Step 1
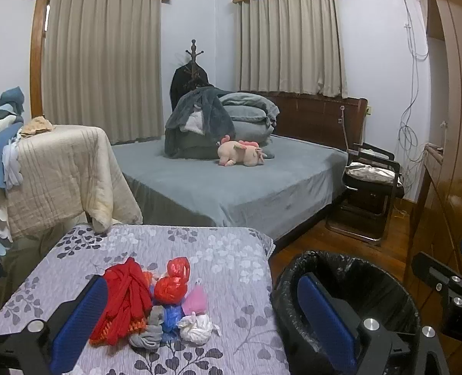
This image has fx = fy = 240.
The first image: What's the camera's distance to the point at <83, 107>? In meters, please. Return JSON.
{"answer_m": 2.10}
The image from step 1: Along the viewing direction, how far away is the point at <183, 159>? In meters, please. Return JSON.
{"answer_m": 1.66}
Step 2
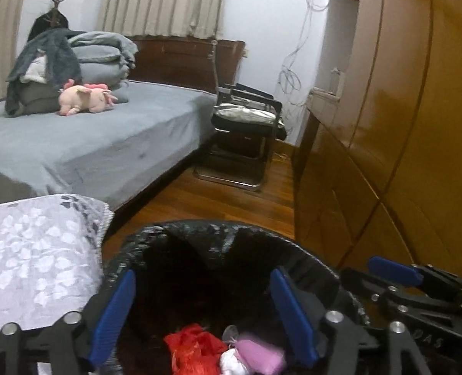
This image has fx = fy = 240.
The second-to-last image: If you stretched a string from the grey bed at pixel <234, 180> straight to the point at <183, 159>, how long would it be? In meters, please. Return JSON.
{"answer_m": 0.60}
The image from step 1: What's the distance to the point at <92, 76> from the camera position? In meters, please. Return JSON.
{"answer_m": 2.06}
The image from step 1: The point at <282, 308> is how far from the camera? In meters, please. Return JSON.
{"answer_m": 0.37}
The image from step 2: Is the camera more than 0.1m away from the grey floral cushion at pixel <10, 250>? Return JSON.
{"answer": true}
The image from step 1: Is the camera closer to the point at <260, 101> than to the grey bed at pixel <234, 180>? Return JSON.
{"answer": false}
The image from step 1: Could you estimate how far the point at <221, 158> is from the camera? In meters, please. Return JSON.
{"answer_m": 1.52}
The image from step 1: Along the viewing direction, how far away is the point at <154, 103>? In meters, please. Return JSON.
{"answer_m": 2.76}
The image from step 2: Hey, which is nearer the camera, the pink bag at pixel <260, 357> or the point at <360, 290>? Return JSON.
{"answer": "point at <360, 290>"}
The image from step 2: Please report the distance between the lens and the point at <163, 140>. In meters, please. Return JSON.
{"answer_m": 1.18}
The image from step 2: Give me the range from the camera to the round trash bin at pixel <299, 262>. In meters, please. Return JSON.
{"answer_m": 0.35}
